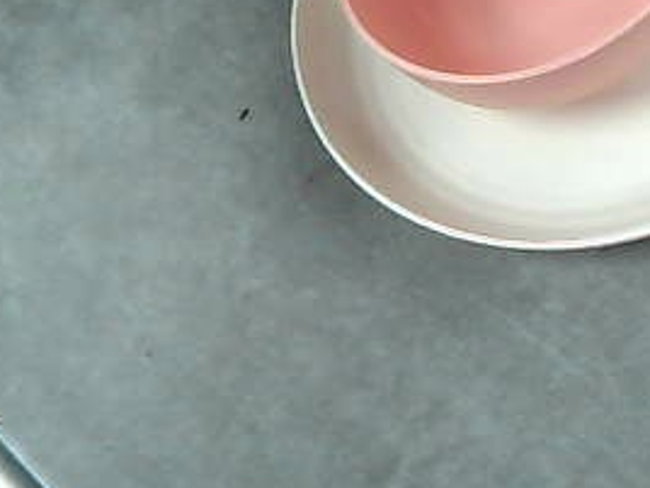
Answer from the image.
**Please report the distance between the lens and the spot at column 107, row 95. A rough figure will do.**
450 millimeters.

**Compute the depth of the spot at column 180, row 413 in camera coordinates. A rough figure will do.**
381 millimeters.

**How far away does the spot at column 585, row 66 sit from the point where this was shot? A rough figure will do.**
314 millimeters.

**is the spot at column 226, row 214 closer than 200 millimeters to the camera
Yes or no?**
No.

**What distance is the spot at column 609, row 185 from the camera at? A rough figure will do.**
349 millimeters.

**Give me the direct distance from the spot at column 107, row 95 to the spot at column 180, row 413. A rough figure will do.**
143 millimeters.

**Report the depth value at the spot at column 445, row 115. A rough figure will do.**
385 millimeters.

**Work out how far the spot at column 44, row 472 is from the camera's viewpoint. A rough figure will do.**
394 millimeters.

